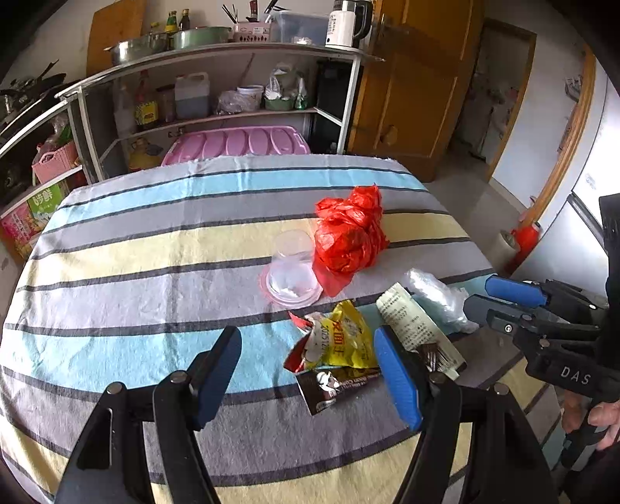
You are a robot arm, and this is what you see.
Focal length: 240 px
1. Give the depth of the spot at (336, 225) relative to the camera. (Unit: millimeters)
156 mm
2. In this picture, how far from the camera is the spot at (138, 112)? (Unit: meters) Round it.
0.66 m
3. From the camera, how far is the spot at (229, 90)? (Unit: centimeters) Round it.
82 cm
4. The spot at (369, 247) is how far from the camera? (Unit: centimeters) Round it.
16 cm
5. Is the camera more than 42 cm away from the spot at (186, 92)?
Yes
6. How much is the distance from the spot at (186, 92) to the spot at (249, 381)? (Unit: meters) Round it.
1.10 m
